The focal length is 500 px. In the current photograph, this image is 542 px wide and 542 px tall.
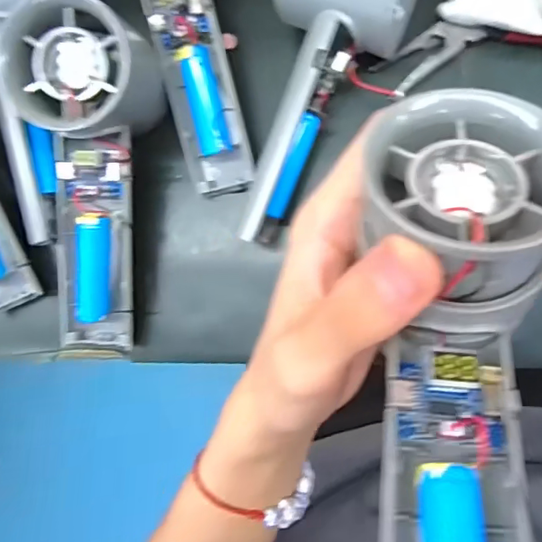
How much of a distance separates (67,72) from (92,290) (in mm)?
100

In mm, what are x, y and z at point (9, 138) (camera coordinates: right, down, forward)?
(-119, -62, 240)

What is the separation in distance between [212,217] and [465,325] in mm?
155

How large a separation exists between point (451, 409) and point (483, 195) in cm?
6.0

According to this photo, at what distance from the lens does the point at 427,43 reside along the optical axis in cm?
23.4

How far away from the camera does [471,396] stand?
5.45 inches

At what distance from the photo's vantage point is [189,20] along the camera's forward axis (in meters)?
0.232

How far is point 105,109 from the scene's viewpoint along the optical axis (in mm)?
214

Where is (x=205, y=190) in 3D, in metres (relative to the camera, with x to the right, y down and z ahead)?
(-0.032, -0.042, 0.253)

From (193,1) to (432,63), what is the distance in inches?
4.63

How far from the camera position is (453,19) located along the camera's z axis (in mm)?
226

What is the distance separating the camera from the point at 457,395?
0.457ft

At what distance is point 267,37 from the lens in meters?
0.271

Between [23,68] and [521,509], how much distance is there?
0.246 metres

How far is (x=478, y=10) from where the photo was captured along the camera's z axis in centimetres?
22.0

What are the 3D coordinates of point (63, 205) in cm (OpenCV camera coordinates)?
(-9.8, -3.3, 25.1)

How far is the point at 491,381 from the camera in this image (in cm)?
13.6
